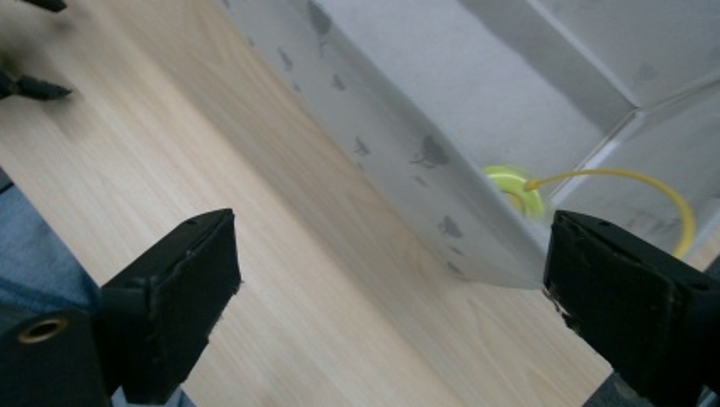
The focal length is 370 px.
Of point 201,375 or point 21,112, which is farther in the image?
point 21,112

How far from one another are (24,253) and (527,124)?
0.535 metres

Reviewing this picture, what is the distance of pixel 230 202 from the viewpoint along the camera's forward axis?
0.373 m

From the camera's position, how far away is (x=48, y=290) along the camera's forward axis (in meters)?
0.382

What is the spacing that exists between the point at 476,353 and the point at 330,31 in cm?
31.3

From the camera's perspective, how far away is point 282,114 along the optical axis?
0.388 m

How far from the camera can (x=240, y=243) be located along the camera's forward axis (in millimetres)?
367

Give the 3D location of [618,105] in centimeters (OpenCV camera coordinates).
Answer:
(27.7, -10.4, 39.0)

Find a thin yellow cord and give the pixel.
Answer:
(617, 173)

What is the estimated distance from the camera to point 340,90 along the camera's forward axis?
0.806ft

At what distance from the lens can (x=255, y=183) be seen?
0.376m

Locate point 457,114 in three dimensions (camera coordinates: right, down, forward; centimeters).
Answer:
(10.3, -9.3, 38.7)

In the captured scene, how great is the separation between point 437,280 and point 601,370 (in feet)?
0.592

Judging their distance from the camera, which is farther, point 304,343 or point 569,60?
point 569,60

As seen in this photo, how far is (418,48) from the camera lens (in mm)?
398

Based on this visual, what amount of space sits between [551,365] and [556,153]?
21.2 cm

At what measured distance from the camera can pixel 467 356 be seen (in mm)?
355
